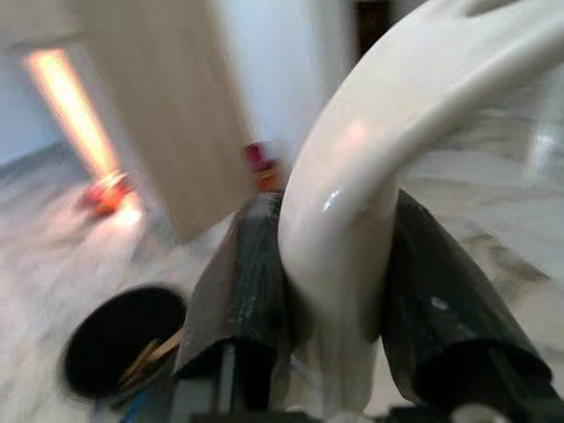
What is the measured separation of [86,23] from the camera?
3.139 ft

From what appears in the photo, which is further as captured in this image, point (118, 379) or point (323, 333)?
point (118, 379)

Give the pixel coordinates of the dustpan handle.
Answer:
(353, 221)

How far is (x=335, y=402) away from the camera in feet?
0.274

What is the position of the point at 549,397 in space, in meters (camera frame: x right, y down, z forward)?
(0.061, 0.044, 0.082)

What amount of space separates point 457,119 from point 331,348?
0.056 metres

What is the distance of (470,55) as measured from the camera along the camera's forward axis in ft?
0.243

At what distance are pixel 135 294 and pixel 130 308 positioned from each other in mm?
42

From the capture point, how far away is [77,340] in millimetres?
814

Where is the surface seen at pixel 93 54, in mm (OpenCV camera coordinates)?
(-523, -422, 990)

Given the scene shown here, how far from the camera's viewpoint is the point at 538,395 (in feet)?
0.263

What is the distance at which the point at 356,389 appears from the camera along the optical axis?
0.280ft

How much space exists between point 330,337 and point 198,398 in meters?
0.036

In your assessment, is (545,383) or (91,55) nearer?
(545,383)

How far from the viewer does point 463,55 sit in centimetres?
7.5

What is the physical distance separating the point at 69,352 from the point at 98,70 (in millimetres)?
742

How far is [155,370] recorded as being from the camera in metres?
0.761

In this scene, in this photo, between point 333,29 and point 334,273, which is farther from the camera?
point 333,29
